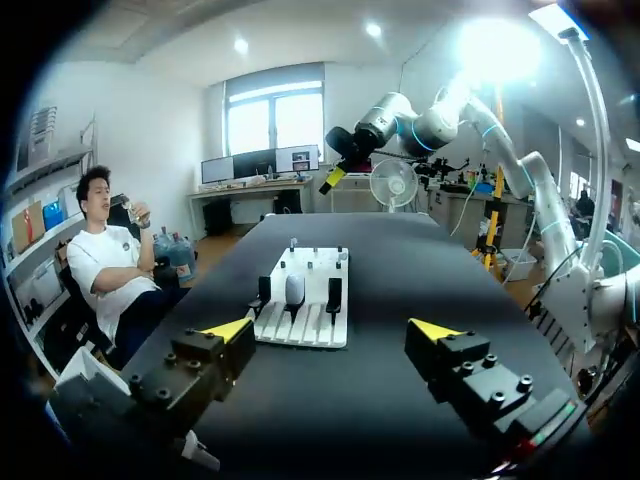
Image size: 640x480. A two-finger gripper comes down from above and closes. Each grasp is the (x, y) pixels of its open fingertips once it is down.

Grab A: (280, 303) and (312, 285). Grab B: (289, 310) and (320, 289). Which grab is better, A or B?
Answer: A

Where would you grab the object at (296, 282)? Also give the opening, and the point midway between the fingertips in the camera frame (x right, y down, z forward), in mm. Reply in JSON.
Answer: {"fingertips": [[284, 291], [308, 298]], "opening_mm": 43, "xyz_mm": [-51, 76, 310]}

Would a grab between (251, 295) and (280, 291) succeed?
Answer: Yes

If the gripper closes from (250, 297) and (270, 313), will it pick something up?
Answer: Yes

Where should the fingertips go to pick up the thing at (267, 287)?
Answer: [[250, 317], [272, 287]]

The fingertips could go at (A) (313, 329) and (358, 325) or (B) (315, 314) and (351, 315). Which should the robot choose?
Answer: B

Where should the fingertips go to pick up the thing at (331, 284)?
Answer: [[321, 305], [348, 306]]

